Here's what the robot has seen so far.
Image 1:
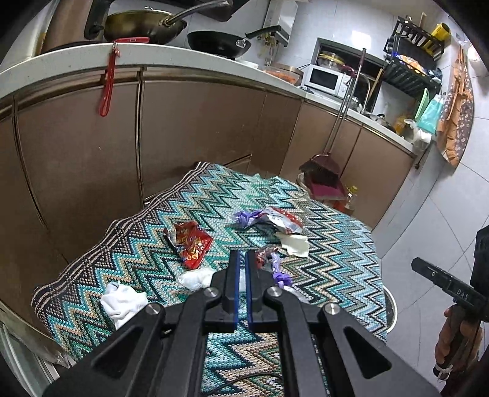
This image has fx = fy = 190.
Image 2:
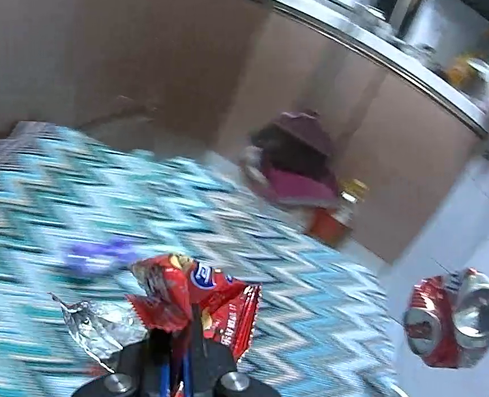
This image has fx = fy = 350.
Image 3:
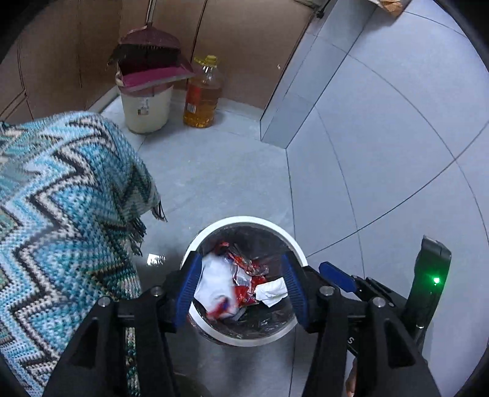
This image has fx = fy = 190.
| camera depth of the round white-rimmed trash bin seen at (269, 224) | 38 centimetres |
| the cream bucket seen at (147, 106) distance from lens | 60 centimetres |
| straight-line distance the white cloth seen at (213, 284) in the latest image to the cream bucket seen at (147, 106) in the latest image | 68 centimetres |
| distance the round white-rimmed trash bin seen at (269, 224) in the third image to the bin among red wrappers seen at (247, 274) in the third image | 13 centimetres |
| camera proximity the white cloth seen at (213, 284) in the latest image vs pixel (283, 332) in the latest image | Pixel (283, 332) in the latest image |
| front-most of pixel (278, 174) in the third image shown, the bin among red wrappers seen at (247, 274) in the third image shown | The bin among red wrappers seen at (247, 274) in the third image shown |
